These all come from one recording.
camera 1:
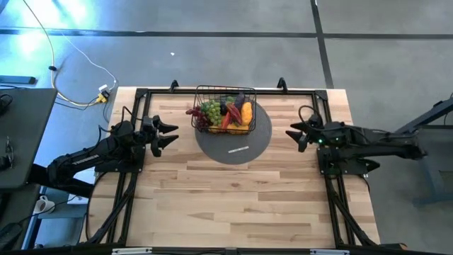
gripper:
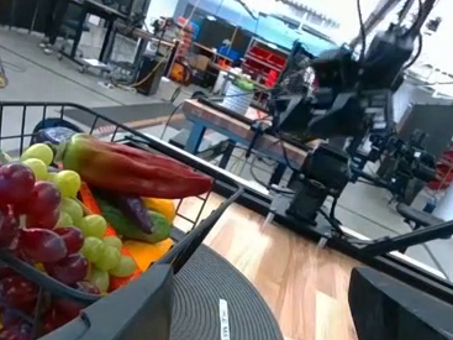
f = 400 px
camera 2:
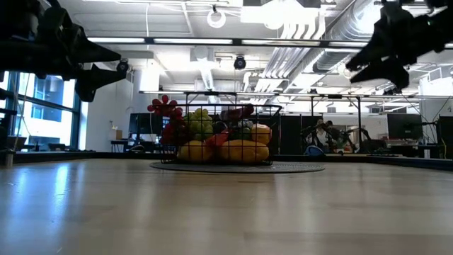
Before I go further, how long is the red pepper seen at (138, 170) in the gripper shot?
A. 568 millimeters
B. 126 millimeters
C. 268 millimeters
B
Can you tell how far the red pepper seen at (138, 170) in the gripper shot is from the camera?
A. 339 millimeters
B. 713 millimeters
A
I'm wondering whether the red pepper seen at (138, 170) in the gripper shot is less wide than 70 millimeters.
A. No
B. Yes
B
